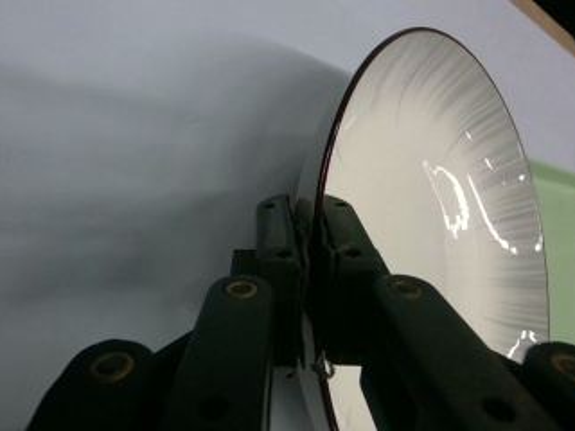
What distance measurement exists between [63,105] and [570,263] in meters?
0.371

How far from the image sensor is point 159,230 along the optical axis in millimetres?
121

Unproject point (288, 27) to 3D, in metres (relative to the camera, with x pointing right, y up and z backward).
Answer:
(0.000, 0.090, -0.186)

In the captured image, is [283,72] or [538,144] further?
[538,144]

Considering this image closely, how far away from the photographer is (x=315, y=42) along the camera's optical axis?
0.196 meters

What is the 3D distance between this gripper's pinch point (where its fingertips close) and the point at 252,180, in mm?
44

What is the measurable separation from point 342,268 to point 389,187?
0.389 feet

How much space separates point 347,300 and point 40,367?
77mm

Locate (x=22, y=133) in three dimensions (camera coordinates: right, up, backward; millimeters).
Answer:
(-73, 23, -103)

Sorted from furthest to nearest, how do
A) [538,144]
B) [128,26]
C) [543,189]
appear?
[538,144] → [543,189] → [128,26]

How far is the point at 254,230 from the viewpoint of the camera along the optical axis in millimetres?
143

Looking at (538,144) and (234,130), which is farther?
(538,144)

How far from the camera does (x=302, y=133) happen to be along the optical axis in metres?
0.173

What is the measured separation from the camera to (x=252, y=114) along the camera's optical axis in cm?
15.8

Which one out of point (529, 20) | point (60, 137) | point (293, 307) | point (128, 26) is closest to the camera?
point (293, 307)

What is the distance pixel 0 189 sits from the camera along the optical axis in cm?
9.7

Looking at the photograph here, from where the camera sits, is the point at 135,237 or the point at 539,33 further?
the point at 539,33

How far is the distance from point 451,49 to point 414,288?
0.143 metres

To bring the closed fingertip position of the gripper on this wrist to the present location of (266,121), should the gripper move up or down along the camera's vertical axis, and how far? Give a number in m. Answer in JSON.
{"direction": "up", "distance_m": 0.047}

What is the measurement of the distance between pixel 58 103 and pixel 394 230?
147mm

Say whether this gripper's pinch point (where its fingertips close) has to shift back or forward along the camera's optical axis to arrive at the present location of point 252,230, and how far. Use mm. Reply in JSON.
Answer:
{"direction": "forward", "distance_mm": 29}

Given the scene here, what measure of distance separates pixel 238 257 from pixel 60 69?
8.3 cm

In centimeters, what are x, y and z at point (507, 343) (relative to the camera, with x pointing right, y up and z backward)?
(11.2, -6.5, -20.4)

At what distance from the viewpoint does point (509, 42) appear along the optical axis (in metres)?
0.392

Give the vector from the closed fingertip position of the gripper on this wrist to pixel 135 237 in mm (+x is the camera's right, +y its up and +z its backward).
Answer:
(-49, 1, -1)

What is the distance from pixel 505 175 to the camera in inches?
8.49

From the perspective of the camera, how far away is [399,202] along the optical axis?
0.192 metres
